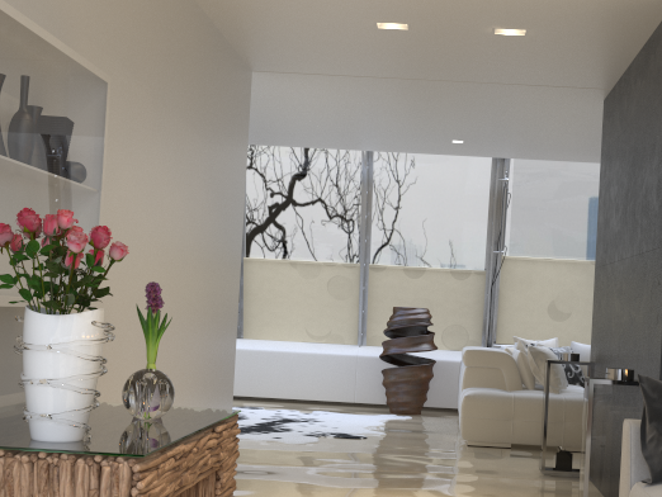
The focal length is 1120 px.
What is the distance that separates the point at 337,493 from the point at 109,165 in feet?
9.46

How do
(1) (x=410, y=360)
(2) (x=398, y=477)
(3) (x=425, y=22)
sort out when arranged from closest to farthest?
(3) (x=425, y=22) < (2) (x=398, y=477) < (1) (x=410, y=360)

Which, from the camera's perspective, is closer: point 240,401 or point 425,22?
point 425,22

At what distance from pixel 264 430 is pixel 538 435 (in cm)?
251

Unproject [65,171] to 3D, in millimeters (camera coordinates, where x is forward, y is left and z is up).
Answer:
(4108, 940, 271)

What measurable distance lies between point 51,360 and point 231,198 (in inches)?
192

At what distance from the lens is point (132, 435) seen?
3404 mm

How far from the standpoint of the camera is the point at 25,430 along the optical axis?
134 inches

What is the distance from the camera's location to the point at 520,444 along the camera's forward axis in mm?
10310

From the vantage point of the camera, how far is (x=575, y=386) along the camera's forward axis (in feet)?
27.2

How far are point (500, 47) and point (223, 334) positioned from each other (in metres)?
2.73

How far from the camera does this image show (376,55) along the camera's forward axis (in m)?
7.69

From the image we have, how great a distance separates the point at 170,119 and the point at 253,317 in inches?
315

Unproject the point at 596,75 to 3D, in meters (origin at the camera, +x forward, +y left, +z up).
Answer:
(7.81, -1.86, 1.21)

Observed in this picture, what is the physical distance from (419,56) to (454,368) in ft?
20.9

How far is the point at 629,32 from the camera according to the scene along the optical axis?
660 cm

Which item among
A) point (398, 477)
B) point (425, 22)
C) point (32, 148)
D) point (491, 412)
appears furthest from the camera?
point (491, 412)

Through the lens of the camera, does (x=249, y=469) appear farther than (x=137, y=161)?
Yes

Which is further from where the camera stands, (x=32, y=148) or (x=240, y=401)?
(x=240, y=401)

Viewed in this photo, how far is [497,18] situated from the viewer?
652cm

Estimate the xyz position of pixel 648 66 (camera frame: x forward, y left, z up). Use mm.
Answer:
(6652, -1902, 1091)

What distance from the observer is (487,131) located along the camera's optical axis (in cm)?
1047

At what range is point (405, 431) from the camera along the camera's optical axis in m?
10.9
